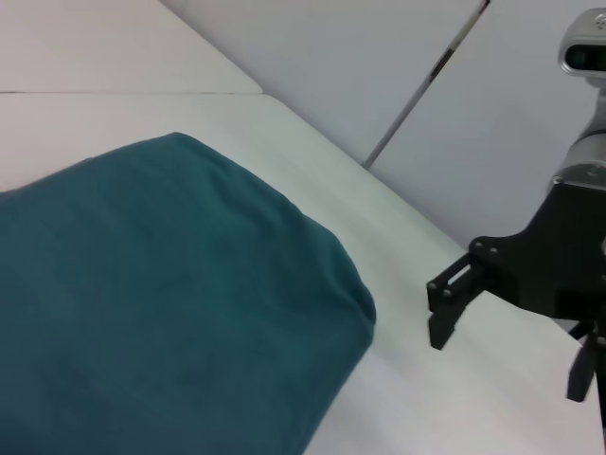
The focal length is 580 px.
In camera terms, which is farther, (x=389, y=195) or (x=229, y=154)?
(x=389, y=195)

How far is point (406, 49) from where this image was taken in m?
0.801

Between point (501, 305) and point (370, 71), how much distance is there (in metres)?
0.369

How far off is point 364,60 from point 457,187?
22.5cm

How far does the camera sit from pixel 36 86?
498mm

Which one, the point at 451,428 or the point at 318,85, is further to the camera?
the point at 318,85

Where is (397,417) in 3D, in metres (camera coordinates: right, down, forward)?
(0.072, 0.133, 0.416)

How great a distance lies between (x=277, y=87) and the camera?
89.2 cm

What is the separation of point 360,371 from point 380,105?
49.8 centimetres

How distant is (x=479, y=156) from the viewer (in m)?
0.801

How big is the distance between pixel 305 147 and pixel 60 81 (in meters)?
0.338

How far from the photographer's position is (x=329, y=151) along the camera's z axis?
32.44 inches

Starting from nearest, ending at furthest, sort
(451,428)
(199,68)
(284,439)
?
(284,439)
(451,428)
(199,68)

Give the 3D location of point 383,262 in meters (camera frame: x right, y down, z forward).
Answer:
(0.094, 0.033, 0.624)

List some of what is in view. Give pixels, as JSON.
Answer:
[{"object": "shirt", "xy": [161, 303]}]

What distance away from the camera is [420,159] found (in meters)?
0.834

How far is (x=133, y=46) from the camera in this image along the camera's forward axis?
705mm

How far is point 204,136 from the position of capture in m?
0.621
